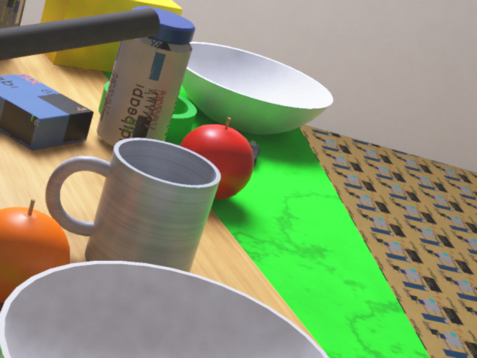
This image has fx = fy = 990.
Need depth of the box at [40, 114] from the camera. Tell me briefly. Approximately 82.0 cm.
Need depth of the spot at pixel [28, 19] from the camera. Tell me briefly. Approximately 402.4 cm.
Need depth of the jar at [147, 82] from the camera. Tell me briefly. Approximately 84.6 cm.
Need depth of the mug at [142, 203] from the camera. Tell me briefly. Approximately 63.7 cm.
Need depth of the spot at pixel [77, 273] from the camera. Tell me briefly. Approximately 56.1 cm.
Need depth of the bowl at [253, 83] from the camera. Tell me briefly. Approximately 113.3 cm.
